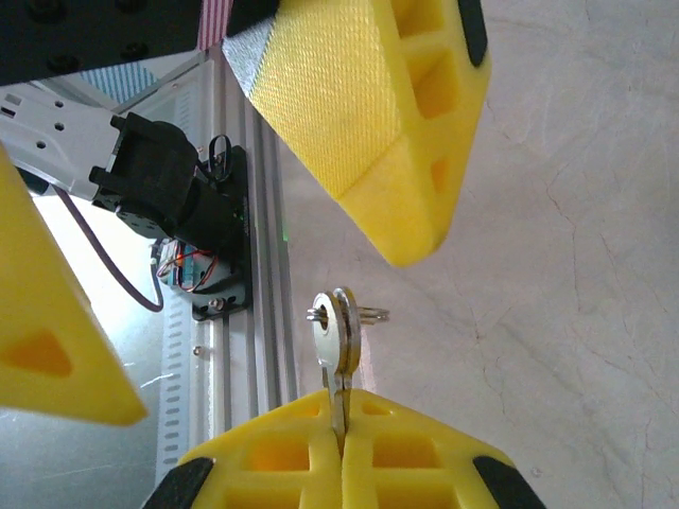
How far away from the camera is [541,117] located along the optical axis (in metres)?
0.330

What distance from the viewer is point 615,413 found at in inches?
9.64

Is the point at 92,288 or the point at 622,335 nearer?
the point at 622,335

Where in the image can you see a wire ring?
[371,314]

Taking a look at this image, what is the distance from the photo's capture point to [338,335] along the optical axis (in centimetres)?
7.4

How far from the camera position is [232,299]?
0.410 meters

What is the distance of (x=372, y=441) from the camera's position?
0.065m

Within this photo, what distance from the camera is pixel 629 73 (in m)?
0.309

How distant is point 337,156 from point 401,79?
0.076 ft

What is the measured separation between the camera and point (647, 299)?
10.12 inches

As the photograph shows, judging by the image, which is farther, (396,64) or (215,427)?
(215,427)

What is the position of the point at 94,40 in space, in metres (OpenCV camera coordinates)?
(-0.050, -0.045, 0.087)

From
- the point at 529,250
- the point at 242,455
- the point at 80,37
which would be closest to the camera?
the point at 242,455

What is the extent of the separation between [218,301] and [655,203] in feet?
1.200

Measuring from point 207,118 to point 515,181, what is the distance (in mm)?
399

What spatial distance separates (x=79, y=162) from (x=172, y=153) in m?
0.069

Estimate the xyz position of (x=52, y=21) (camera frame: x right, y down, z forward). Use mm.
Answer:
(-54, -45, 79)

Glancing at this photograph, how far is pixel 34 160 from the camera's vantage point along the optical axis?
0.294 metres
